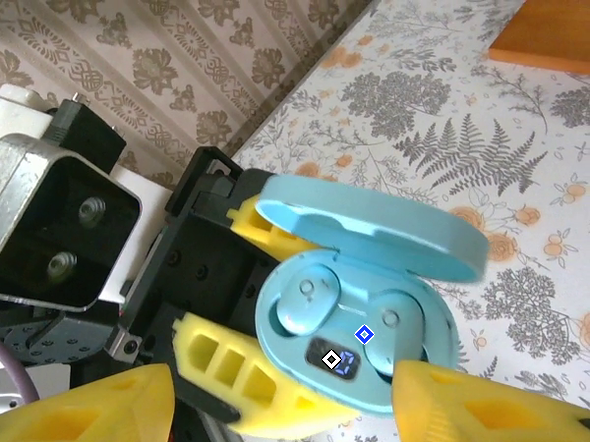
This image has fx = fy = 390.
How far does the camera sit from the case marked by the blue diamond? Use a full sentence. The camera depth at the case marked by the blue diamond is 4in.
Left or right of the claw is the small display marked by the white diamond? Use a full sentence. To reach the small display marked by the white diamond, the hand has to go right.
